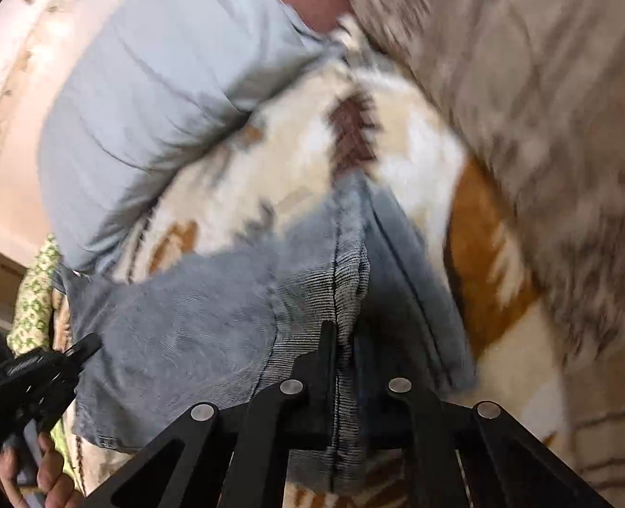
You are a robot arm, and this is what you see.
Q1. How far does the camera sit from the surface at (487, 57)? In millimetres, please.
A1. 128

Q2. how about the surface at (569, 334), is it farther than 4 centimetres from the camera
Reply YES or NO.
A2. YES

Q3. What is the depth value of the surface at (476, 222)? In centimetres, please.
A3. 17.4

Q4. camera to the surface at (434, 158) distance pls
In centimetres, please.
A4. 23.0

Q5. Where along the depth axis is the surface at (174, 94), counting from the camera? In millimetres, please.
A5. 340

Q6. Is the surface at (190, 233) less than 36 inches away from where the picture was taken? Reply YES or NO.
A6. YES

